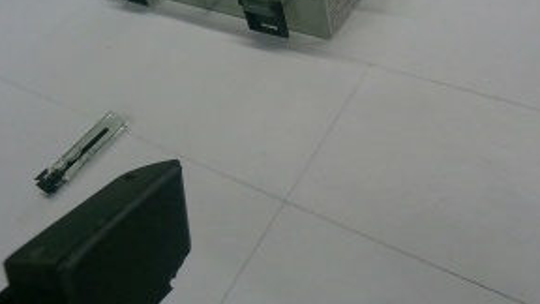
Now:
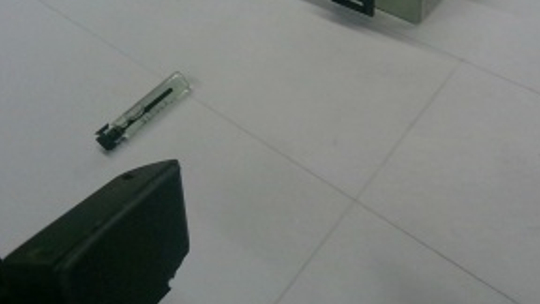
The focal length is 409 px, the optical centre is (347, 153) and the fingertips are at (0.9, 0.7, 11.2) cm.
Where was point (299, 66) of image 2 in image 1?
[225, 91]
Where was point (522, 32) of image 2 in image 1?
[421, 34]
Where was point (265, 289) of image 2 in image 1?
[209, 295]
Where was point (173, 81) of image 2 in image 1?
[107, 121]
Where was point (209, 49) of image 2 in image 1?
[140, 88]
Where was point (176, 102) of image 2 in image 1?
[112, 140]
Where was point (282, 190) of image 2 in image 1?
[217, 203]
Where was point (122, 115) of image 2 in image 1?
[60, 158]
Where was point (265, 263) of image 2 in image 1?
[207, 271]
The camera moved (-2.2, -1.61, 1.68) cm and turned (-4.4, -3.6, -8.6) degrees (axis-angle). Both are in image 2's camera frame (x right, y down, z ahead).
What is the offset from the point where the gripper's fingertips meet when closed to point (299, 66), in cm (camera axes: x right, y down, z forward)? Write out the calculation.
Match in image 1: (225, 91)
Lens distortion: small
Corrected for the turn = (225, 91) rotated by (4.4, 3.6, 8.6) degrees = (264, 44)
Disparity in x = 264 − 299 = -35 px
Pixels from centre = 264 − 347 = -83 px
Depth = (focal length × move right − pixels from centre × move ahead) ÷ disparity = (409 × (-2.2) − (-83) × 1.68) ÷ (-35) = (-899.8 − (-139.44)) ÷ (-35) = -760.36 ÷ (-35) = 21.7 cm
Right of the camera = (x − centre x) × depth ÷ focal length = (299 − 347) × 21.7 ÷ 409 = -2.5 cm
Down from the camera = (y − centre y) × depth ÷ focal length = (66 − 153) × 21.7 ÷ 409 = -4.6 cm
From the fingertips = (right, down, depth) − fingertips = (-2.5, -4.6, 21.7) − (0.9, 0.7, 11.2) = (-3.4, -5.3, 10.5) cm
Between the fingers? no
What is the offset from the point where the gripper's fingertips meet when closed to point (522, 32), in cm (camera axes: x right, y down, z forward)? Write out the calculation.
Match in image 1: (421, 34)
Lens distortion: small
Corrected for the turn = (421, 34) rotated by (4.4, 3.6, 8.6) degrees = (470, 12)
Disparity in x = 470 − 522 = -52 px
Pixels from centre = 470 − 347 = 123 px
Depth = (focal length × move right − pixels from centre × move ahead) ÷ disparity = (409 × (-2.2) − 123 × 1.68) ÷ (-52) = (-899.8 − 206.64) ÷ (-52) = -1106.44 ÷ (-52) = 21.3 cm
Right of the camera = (x − centre x) × depth ÷ focal length = (522 − 347) × 21.3 ÷ 409 = 9.1 cm
Down from the camera = (y − centre y) × depth ÷ focal length = (32 − 153) × 21.3 ÷ 409 = -6.3 cm
From the fingertips = (right, down, depth) − fingertips = (9.1, -6.3, 21.3) − (0.9, 0.7, 11.2) = (8.2, -7.0, 10.1) cm
Between the fingers? no
